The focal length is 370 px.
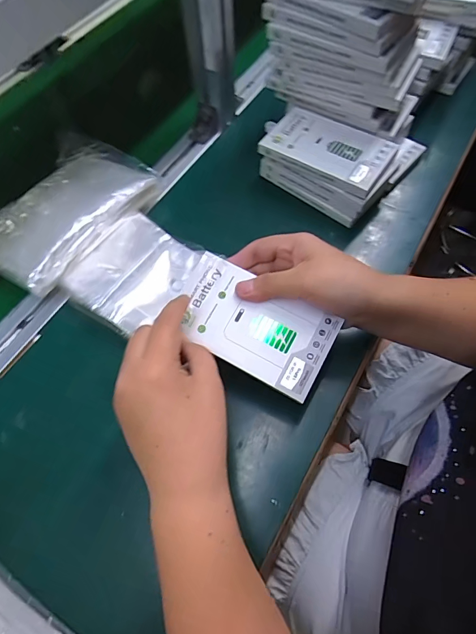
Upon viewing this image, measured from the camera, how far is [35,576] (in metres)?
0.377

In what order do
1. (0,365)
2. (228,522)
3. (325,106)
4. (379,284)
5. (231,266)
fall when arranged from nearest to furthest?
1. (228,522)
2. (379,284)
3. (231,266)
4. (0,365)
5. (325,106)

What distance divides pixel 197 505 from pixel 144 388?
7.6cm

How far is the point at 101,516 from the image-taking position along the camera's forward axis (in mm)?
430

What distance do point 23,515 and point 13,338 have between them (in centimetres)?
19.4

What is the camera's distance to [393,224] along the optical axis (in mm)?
419

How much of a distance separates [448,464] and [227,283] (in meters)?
0.208

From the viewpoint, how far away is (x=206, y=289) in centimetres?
31.7

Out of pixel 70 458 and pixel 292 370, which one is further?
pixel 70 458

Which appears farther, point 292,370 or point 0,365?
point 0,365

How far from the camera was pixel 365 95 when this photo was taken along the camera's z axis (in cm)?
38.6

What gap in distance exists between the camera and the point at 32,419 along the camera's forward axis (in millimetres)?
436

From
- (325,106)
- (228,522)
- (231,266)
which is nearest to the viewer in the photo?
(228,522)

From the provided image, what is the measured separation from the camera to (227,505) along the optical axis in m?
0.227

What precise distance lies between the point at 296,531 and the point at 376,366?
0.213 metres

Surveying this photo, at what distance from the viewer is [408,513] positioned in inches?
8.96

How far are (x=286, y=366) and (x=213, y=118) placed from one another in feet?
1.210

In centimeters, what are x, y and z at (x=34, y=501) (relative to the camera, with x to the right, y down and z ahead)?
(-22.6, 20.6, 41.2)

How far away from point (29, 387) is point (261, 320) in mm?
307

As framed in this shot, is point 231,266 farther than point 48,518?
No

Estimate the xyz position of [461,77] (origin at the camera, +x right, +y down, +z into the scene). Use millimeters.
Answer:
(328, -351, 544)

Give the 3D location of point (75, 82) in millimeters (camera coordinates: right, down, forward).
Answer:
(-323, -467, 741)

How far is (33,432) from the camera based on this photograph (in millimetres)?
434
